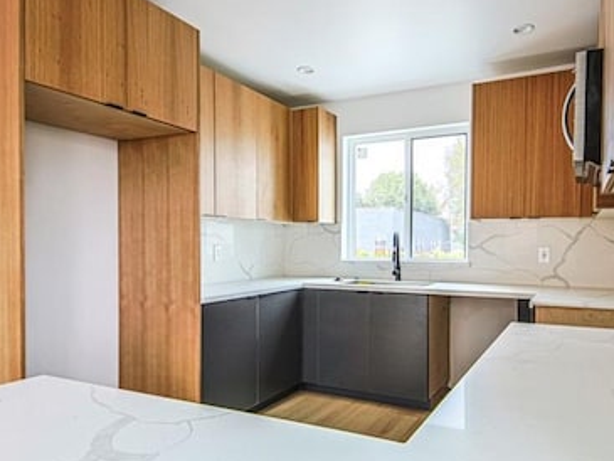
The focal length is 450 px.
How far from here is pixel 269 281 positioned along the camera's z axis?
365 centimetres

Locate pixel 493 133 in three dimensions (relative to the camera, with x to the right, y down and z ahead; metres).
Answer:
(1.27, -0.65, 2.87)

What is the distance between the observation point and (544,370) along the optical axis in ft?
3.33

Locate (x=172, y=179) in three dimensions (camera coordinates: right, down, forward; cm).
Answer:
(-70, -28, 253)

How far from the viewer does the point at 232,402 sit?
283 cm

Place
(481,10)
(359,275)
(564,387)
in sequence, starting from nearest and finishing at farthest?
(564,387) → (481,10) → (359,275)

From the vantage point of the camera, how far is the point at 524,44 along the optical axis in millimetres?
2647

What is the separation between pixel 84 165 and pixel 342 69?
5.84 ft

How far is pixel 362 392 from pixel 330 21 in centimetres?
246

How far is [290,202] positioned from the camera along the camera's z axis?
377 cm

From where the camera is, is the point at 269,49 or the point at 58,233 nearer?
the point at 58,233

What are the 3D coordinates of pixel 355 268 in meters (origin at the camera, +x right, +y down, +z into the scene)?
(0.45, 0.33, 3.87)

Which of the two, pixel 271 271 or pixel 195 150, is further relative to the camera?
pixel 271 271

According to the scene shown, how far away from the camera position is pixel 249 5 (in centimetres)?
242

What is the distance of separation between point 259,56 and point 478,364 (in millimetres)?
2595

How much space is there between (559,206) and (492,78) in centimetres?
115

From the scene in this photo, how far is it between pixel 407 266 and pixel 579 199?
4.72ft

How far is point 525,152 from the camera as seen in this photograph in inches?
109

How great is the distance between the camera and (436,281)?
3.44m

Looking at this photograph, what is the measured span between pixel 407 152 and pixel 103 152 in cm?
224

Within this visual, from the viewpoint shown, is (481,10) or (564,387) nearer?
(564,387)

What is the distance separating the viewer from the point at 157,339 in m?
2.55

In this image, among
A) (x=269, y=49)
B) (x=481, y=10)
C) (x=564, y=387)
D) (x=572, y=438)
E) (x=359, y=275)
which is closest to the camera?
(x=572, y=438)
